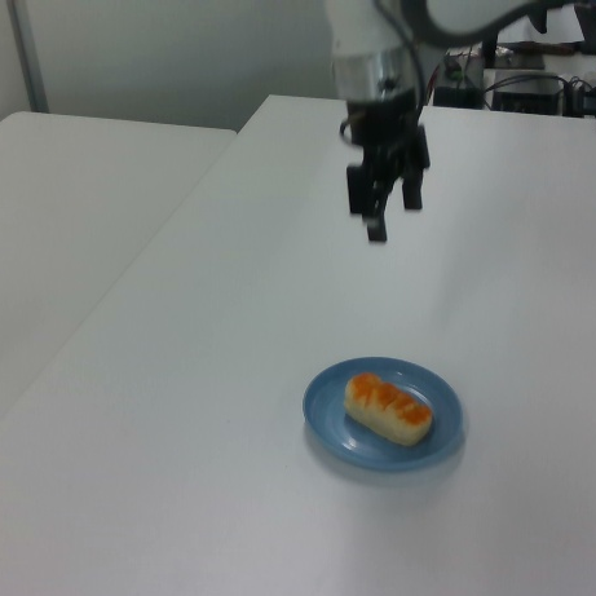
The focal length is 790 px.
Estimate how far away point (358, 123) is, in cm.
86.2
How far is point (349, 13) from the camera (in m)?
0.794
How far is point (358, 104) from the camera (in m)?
0.861
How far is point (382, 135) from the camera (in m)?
0.855
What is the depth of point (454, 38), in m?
0.712
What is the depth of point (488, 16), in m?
0.692
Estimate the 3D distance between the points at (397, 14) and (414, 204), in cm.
24.8
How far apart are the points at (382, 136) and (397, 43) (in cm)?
9.7
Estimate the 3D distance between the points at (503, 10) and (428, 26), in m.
0.064
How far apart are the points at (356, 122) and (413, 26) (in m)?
0.150
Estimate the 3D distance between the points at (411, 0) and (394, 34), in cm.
9.2
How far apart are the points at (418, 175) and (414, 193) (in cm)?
2.5
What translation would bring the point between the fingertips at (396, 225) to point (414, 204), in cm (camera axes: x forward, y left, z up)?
2.2, -2.7, 2.8
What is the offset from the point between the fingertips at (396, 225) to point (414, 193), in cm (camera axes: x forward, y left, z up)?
1.3, -2.5, 4.1
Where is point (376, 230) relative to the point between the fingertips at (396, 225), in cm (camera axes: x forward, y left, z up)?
-4.8, 3.3, -1.1
